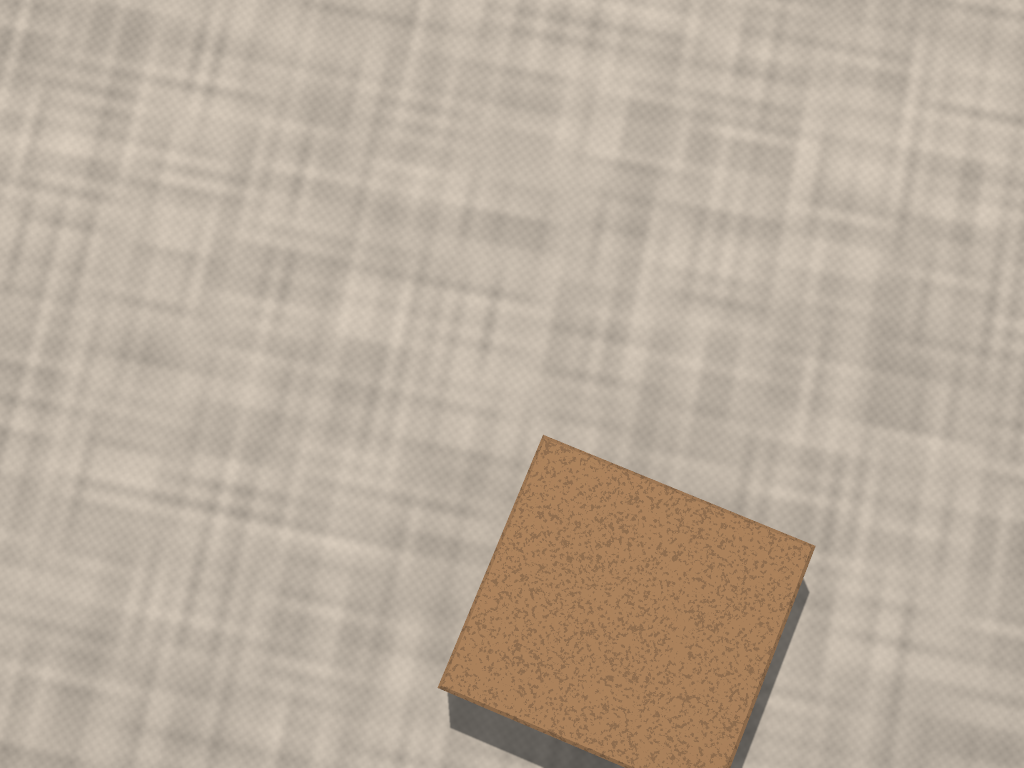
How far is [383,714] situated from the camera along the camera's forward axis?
37.9 cm

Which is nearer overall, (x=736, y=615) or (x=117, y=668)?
(x=736, y=615)

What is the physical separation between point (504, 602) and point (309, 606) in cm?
5.6

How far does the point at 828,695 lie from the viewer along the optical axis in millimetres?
377

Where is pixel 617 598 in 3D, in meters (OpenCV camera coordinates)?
(0.022, 0.045, 0.350)

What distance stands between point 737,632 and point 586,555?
1.39 inches

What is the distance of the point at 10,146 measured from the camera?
40.5 cm

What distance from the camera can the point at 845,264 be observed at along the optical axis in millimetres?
395

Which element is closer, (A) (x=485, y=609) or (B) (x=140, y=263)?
(A) (x=485, y=609)

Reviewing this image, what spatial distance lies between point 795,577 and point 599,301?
3.32 inches

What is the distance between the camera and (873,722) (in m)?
0.376

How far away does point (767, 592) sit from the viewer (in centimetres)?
35.0

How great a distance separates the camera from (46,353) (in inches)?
15.59

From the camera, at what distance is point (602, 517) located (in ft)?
1.159

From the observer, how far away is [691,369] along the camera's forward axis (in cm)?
39.1

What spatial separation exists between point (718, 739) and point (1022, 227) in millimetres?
145

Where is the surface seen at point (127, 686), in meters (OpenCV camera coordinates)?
(-0.088, 0.069, 0.382)

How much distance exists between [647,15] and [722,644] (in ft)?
0.513

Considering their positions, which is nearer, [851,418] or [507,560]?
[507,560]

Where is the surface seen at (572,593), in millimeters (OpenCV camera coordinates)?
(13, 44, 351)

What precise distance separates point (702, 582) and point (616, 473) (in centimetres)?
2.9
